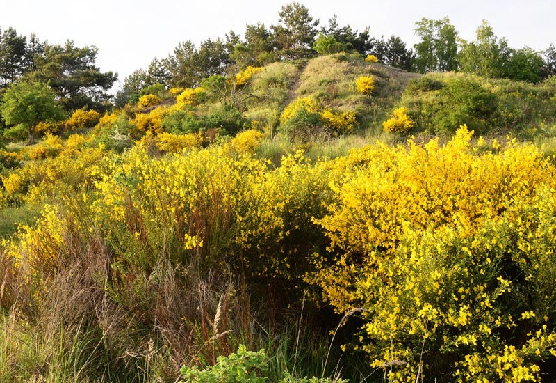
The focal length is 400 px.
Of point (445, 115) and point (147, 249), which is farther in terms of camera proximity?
point (445, 115)

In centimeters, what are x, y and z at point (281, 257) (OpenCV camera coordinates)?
(4, 66, 404)

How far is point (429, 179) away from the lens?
148 inches

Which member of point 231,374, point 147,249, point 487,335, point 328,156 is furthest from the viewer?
point 328,156

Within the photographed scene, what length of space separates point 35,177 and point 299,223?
832cm

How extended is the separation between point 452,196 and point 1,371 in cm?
344

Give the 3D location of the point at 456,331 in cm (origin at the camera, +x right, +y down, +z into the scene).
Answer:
(122, 95, 273)

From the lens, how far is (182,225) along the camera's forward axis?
3.30 m

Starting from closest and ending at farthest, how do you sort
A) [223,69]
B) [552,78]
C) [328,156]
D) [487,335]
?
1. [487,335]
2. [328,156]
3. [552,78]
4. [223,69]

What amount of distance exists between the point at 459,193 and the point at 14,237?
6.06 meters

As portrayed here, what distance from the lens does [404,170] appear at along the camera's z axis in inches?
157

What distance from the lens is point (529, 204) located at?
10.6ft

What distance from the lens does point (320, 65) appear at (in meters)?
24.3

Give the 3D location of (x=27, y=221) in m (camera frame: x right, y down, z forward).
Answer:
(-4.11, 0.48, 6.55)

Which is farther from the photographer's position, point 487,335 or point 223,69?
point 223,69

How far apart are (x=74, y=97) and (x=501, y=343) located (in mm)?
36615

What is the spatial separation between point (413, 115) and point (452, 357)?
14133 mm

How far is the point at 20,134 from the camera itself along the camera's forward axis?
23304mm

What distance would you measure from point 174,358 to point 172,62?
41961mm

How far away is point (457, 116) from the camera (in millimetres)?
13819

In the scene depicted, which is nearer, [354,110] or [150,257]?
[150,257]

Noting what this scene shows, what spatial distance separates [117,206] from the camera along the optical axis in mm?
3509

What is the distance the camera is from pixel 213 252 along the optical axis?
3257mm
